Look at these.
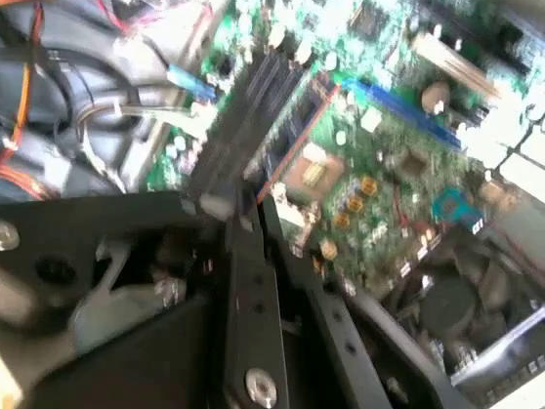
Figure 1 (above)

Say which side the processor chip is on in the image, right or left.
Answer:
Right
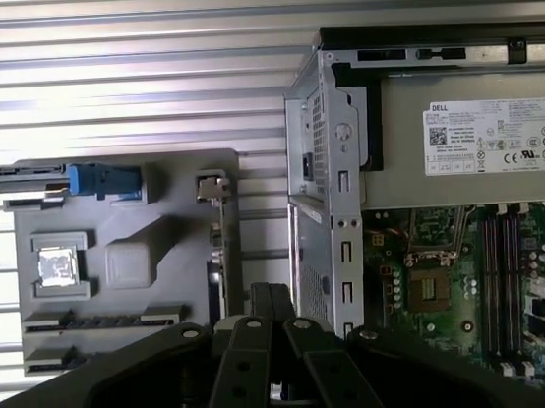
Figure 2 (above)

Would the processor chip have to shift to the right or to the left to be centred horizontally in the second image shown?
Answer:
Right
